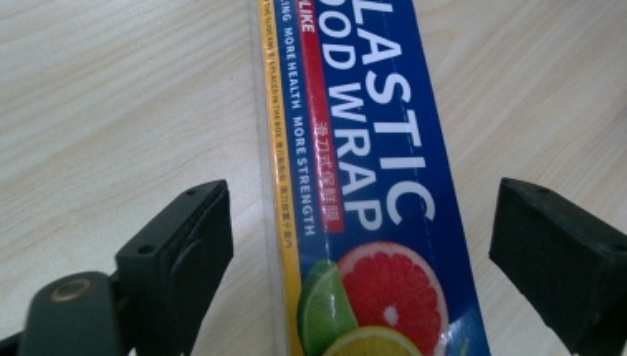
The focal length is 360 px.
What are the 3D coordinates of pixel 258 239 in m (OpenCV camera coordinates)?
(-0.021, 0.024, 0.139)

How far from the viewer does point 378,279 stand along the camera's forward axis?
0.085 meters

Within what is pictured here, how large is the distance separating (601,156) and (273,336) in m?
0.178

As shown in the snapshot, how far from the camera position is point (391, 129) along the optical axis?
3.85 inches

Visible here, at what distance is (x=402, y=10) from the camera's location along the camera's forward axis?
0.368 feet

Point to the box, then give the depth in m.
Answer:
(366, 184), 0.091 m

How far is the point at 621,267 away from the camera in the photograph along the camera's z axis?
5.9 centimetres

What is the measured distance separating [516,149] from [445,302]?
0.112m

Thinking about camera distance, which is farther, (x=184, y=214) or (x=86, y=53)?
(x=86, y=53)

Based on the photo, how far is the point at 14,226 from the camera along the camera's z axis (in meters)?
0.129

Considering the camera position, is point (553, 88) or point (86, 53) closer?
point (86, 53)

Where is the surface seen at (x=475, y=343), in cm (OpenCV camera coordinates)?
(4.0, 4.1, 8.6)

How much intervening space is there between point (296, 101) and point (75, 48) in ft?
0.370

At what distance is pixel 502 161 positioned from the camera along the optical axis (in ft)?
0.537

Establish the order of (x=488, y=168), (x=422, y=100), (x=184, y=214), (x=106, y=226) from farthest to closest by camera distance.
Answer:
1. (x=488, y=168)
2. (x=106, y=226)
3. (x=422, y=100)
4. (x=184, y=214)

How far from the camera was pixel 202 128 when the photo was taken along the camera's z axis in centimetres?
14.8

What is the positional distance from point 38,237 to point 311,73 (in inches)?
4.43

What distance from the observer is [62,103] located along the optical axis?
0.470 feet
